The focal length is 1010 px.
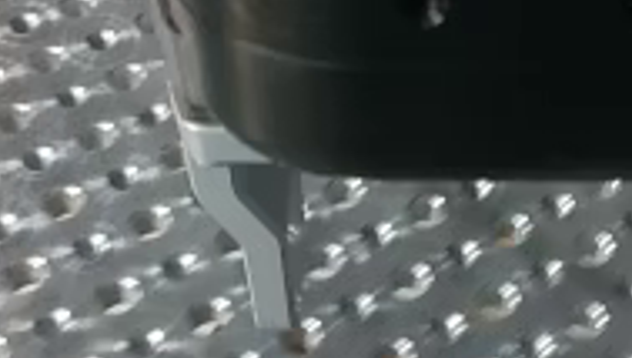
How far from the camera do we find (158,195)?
23.8 centimetres

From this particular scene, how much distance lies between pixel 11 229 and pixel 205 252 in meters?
0.043

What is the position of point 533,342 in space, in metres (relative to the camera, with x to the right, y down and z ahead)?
(0.047, 0.036, 0.217)

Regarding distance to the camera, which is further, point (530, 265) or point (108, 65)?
point (108, 65)

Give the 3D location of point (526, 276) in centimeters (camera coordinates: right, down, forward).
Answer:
(4.8, 2.2, 22.7)

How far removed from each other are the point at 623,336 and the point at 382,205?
0.206ft

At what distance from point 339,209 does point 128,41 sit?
0.241 ft

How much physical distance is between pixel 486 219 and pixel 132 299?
0.083 m

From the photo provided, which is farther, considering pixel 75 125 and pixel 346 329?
pixel 75 125

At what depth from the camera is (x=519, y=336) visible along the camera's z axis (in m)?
0.218

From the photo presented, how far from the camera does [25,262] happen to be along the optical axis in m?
0.226

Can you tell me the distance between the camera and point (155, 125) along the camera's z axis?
0.251 metres

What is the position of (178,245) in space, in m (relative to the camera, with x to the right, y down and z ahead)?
(-0.030, 0.015, 0.230)

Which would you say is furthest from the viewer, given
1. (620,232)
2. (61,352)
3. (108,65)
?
(108,65)

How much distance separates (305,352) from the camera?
0.214 meters

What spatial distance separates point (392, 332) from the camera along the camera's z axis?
0.217 meters

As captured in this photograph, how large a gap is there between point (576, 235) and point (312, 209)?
6.2 centimetres

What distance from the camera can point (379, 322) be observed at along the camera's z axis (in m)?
0.219

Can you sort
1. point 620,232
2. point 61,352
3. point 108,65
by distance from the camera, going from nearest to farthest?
point 61,352, point 620,232, point 108,65

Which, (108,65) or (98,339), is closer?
(98,339)

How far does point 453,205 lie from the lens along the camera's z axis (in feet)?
0.784

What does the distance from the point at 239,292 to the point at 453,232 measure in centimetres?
5.1

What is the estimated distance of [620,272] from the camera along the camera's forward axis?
0.750 feet
